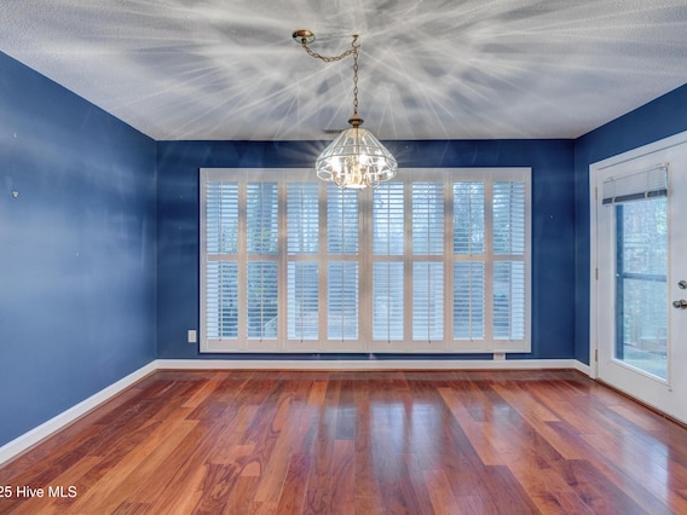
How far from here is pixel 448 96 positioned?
291cm

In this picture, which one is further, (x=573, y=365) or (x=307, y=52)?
(x=573, y=365)

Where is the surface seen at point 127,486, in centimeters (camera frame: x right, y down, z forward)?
(-115, 122, 211)

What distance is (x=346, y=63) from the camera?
95.9 inches

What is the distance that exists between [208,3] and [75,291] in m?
2.31

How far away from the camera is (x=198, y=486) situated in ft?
6.87

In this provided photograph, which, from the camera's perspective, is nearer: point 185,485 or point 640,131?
point 185,485

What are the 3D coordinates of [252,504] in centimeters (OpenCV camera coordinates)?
(-45, 122, 193)

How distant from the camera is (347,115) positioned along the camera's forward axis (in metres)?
3.35

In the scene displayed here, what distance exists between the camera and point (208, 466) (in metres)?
2.29

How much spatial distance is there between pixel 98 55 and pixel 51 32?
0.26 meters

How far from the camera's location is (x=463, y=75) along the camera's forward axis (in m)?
2.58

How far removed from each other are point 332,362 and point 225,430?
150cm

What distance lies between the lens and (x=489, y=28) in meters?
2.04

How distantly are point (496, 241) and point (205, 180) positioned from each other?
310 cm

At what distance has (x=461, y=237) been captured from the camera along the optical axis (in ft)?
13.0

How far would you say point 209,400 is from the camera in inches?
129

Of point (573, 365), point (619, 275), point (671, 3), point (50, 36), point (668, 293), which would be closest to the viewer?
point (671, 3)

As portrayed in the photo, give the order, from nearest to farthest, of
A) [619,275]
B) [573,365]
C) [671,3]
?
[671,3]
[619,275]
[573,365]

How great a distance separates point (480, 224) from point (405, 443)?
92.8 inches

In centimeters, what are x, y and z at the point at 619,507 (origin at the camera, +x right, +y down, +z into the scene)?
(135, 122, 186)

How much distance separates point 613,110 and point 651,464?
2.66 metres
